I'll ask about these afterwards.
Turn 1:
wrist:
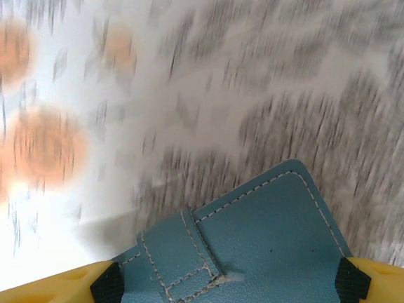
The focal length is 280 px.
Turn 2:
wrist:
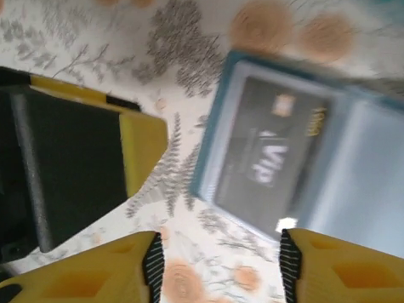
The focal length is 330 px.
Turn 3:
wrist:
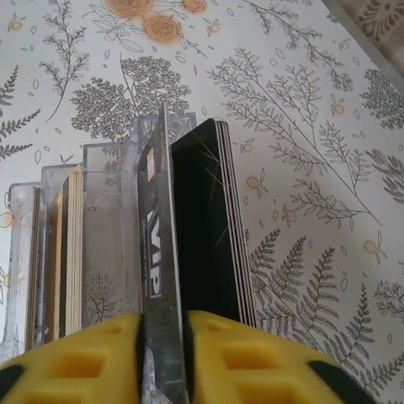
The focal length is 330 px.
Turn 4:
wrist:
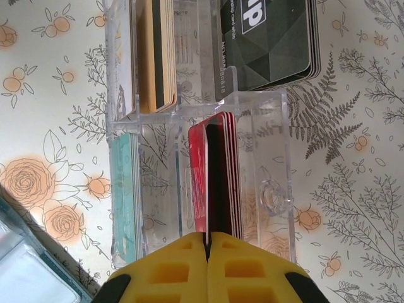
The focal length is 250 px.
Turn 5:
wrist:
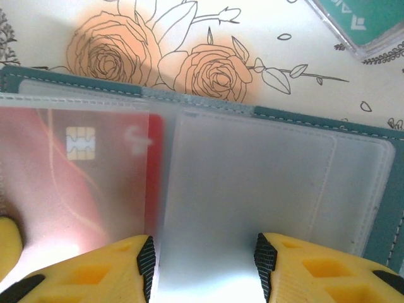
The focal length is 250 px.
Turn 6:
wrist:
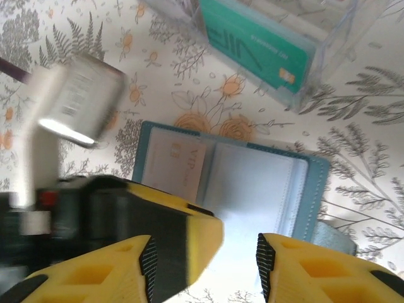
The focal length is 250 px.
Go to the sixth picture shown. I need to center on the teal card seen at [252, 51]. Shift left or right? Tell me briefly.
Right for the teal card seen at [252, 51].
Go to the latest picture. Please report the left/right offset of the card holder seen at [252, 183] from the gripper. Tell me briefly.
Roughly 3.4 cm right.
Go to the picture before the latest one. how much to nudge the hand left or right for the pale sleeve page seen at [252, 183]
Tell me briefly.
Around 1.5 cm right.
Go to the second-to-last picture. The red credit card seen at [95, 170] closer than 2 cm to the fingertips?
No.
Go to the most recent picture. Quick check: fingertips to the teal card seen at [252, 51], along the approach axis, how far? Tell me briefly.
I'd say 10.1 cm.
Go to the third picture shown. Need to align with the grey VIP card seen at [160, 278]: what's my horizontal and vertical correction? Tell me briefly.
I'd say 0.1 cm left and 1.2 cm up.
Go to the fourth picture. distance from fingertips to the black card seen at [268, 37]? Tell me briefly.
It's 8.8 cm.
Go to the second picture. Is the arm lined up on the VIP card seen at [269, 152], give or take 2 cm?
No.
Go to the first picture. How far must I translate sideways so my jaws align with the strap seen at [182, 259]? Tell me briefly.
Roughly 1.7 cm left.
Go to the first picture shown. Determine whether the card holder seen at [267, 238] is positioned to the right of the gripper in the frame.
Yes.
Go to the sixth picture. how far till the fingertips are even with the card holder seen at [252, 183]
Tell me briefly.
Close to 7.9 cm.
